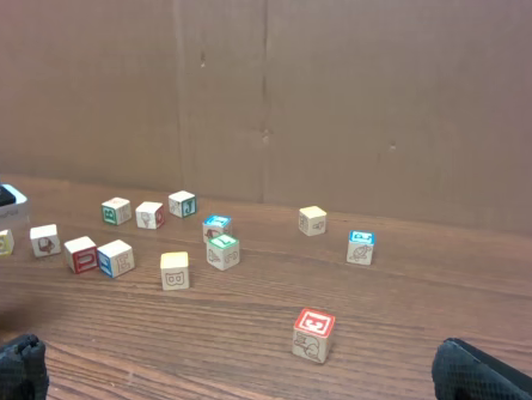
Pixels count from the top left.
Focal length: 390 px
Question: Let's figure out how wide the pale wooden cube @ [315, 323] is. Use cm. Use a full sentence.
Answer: The true width of the pale wooden cube @ [315, 323] is 3.1 centimeters.

